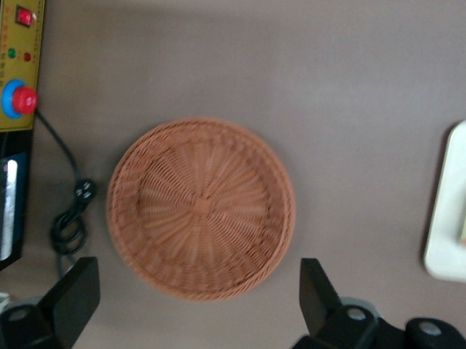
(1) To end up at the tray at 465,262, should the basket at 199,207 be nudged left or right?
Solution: right
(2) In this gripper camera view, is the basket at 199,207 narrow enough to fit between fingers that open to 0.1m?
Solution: No.
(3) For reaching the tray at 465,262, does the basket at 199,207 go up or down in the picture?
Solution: down
